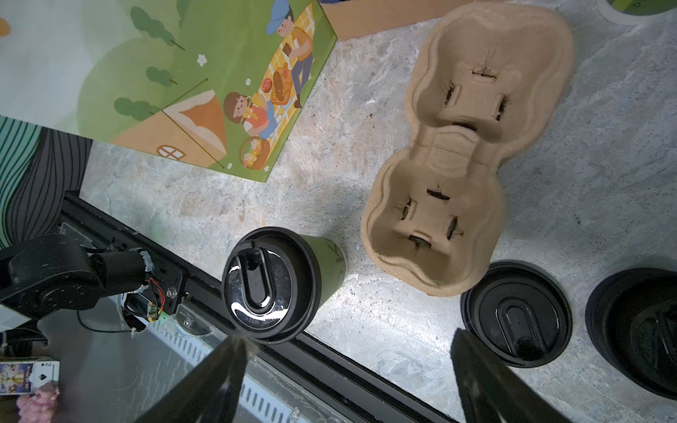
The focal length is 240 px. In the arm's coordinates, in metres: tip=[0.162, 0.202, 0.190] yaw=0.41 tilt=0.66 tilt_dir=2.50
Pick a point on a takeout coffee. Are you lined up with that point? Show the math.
Takeout coffee: pixel (270, 286)
Where the gripper would land, going straight down: (404, 271)
Offset right in the image ~ -0.083 m
Offset up in the image ~ 0.004 m
Image right, in the arm's axes = (cos(yaw), sin(yaw)) = (cos(0.41), sin(0.41)) = (0.917, 0.399)
Image up, in the arm's axes = (-sin(yaw), cos(yaw)) = (-0.399, 0.917)
Move = offset right * image right + offset up * image up = -0.083 * (0.917, 0.399) + 0.004 * (-0.399, 0.917) = (-0.078, -0.029) m
New position = tip + move = (0.162, 0.202) + (-0.078, -0.029) = (0.084, 0.173) m
Length of the move = sqrt((-0.078)**2 + (-0.029)**2) = 0.083 m
Lined up (within 0.02 m)? 0.083 >= 0.02, so no
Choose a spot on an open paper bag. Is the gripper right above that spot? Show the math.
Open paper bag: pixel (165, 84)
Where the gripper would land, going straight down: (404, 271)
Offset right in the image ~ -0.164 m
Offset up in the image ~ 0.152 m
Image right, in the arm's axes = (cos(yaw), sin(yaw)) = (cos(0.41), sin(0.41)) = (0.917, 0.399)
Image up, in the arm's axes = (-sin(yaw), cos(yaw)) = (-0.399, 0.917)
Move = offset right * image right + offset up * image up = -0.164 * (0.917, 0.399) + 0.152 * (-0.399, 0.917) = (-0.211, 0.074) m
New position = tip + move = (0.162, 0.202) + (-0.211, 0.074) = (-0.049, 0.276) m
Length of the move = sqrt((-0.211)**2 + 0.074**2) = 0.224 m
Lined up (within 0.02 m)? 0.224 >= 0.02, so no
